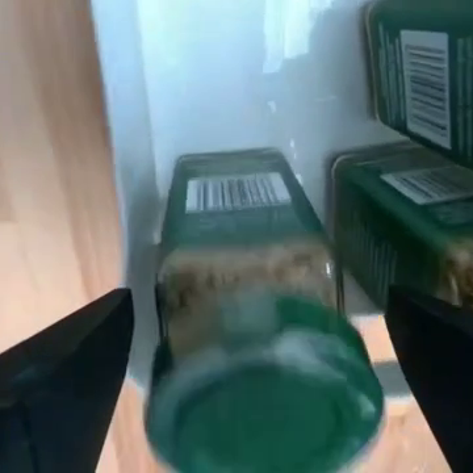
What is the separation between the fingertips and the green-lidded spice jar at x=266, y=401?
0.04 metres
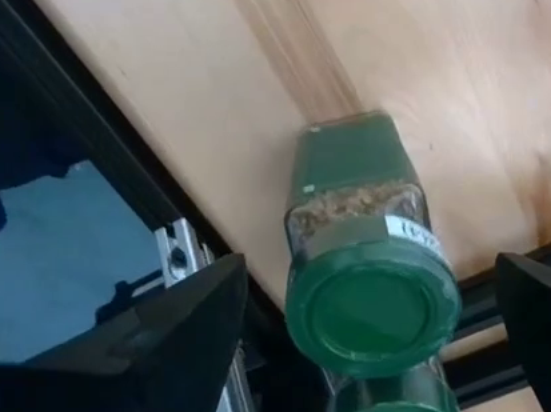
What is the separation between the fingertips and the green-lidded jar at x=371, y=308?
0.01 metres
